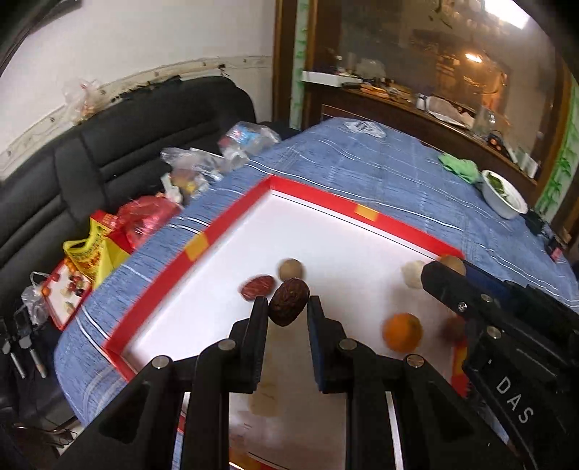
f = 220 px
<question>Distance from camera: which is greater, the small tan round fruit at (290, 269) or the black sofa at (109, 145)?
1) the black sofa 2) the small tan round fruit</question>
<answer>1</answer>
<question>How far is the red-rimmed tray at (232, 217) beyond the dark wrinkled date at (288, 302) as seen from the camera?
1) 10 cm 2) 5 cm</question>
<answer>1</answer>
<question>Is the orange at (402, 332) nearer to the point the photo was taken from than the point at (455, 242)?
1) Yes 2) No</question>
<answer>1</answer>
<question>Report the depth value at the point at (140, 311).
1) 25 cm 2) 8 cm 3) 14 cm 4) 4 cm</question>
<answer>3</answer>
<question>Out of the point at (223, 389) and the point at (118, 187), which is closer in?
1) the point at (223, 389) 2) the point at (118, 187)</question>
<answer>1</answer>
<question>How far does the point at (143, 363) lie from the point of view of this shot?
1) 20 cm 2) 12 cm</question>
<answer>2</answer>
<question>camera to the point at (304, 385) distance pls
1) 8 cm 2) 13 cm</question>
<answer>2</answer>
<question>Less than 20 cm from the camera: is that where the point at (265, 310) is?
1) Yes 2) No</question>
<answer>1</answer>
